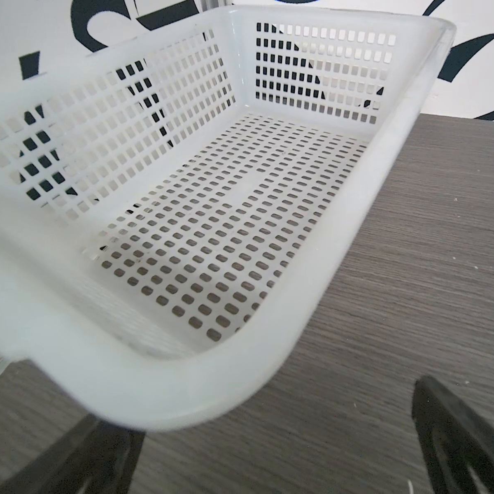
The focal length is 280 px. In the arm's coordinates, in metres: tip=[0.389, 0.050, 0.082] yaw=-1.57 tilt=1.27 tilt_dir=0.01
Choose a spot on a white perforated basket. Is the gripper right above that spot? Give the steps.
White perforated basket: pixel (313, 299)
Where the gripper would land: (280, 447)
Offset right in the picture ≈ 0.014 m
Offset up in the picture ≈ 0.017 m
Picture right, in the arm's axes = (cos(yaw), sin(yaw)) = (cos(-1.57), sin(-1.57)) = (0.001, -1.000)
Picture up, in the arm's axes = (-sin(yaw), cos(yaw)) = (1.000, 0.001)
Move = offset right * picture right + offset up * picture up = 0.014 * (0.001, -1.000) + 0.017 * (1.000, 0.001) = (0.017, -0.014) m
Target = tip + move = (0.389, 0.050) + (0.017, -0.014) = (0.406, 0.036) m
Length of the move = sqrt(0.017^2 + (-0.014)^2) = 0.022 m
Lined up (within 0.02 m)? 0.022 >= 0.02, so no
